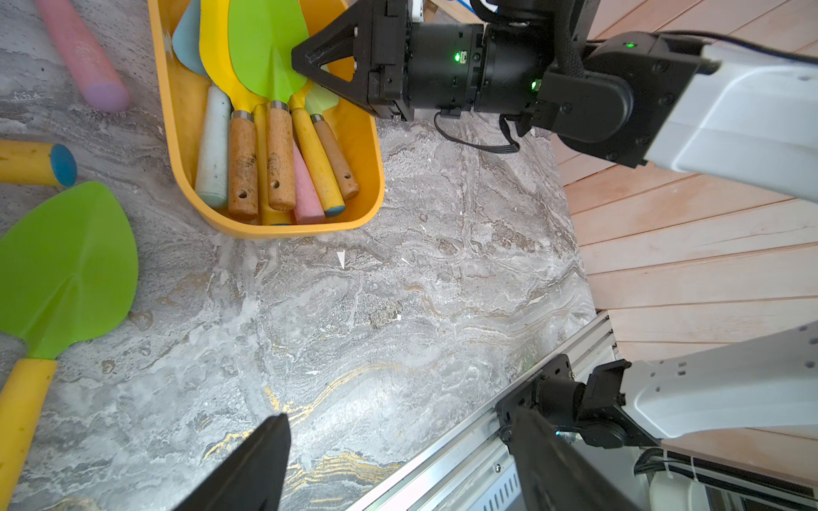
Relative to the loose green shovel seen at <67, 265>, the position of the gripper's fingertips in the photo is lower.
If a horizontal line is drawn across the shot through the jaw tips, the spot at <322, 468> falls below it.
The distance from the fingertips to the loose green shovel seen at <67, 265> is 25 centimetres.
